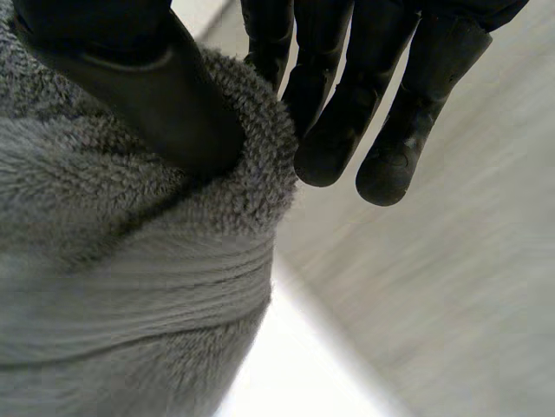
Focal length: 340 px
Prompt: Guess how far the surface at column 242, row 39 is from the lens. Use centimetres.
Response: approx. 76.6 cm

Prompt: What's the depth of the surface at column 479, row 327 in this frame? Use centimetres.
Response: approx. 49.6 cm

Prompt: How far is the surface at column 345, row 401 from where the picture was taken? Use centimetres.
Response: approx. 50.1 cm

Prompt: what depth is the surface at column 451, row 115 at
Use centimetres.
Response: approx. 55.5 cm

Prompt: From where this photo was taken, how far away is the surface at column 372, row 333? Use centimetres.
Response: approx. 55.8 cm

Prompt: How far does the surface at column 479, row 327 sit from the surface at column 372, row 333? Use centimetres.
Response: approx. 15.5 cm

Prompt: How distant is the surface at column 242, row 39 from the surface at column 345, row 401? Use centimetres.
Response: approx. 73.5 cm

